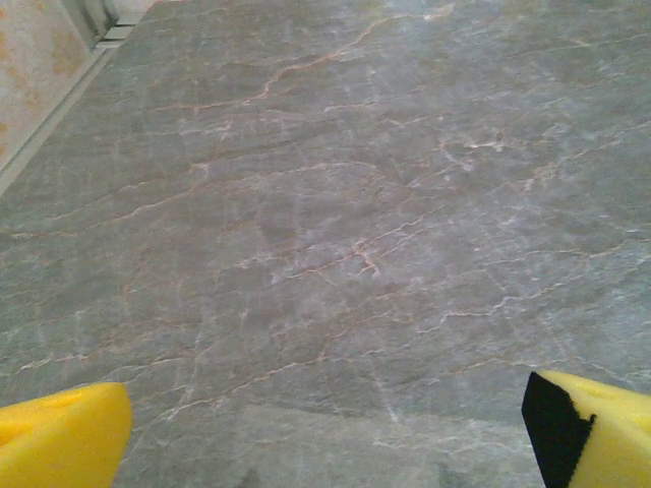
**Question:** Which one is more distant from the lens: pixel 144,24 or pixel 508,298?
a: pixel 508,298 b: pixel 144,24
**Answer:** b

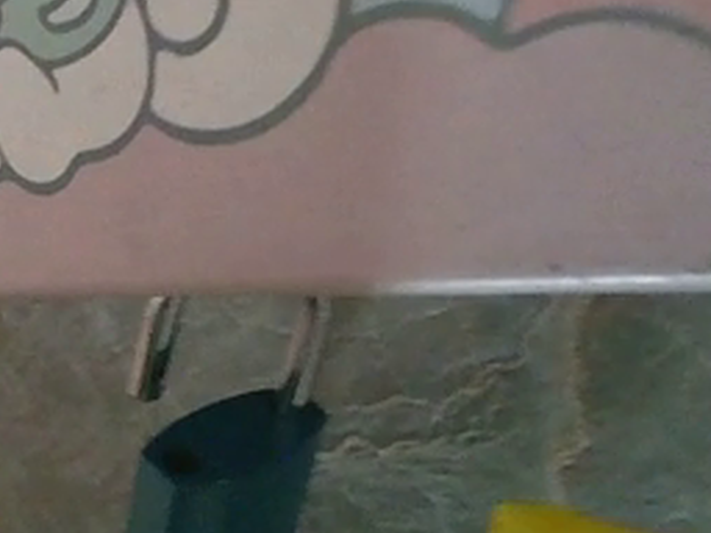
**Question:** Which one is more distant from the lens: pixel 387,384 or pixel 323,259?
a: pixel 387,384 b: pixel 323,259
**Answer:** a

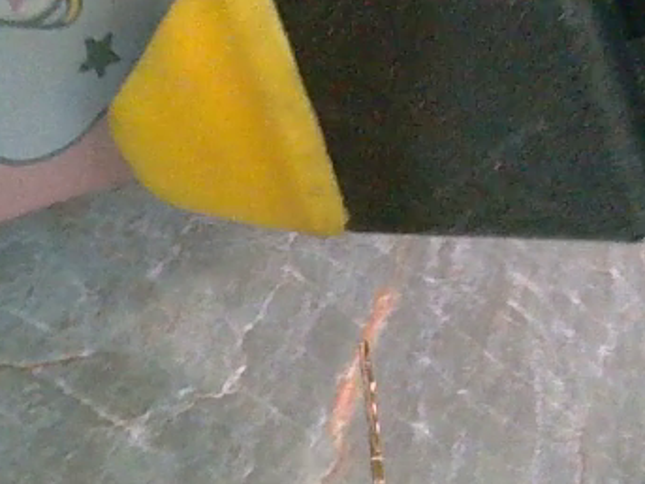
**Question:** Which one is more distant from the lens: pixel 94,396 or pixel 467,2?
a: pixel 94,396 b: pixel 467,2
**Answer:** a

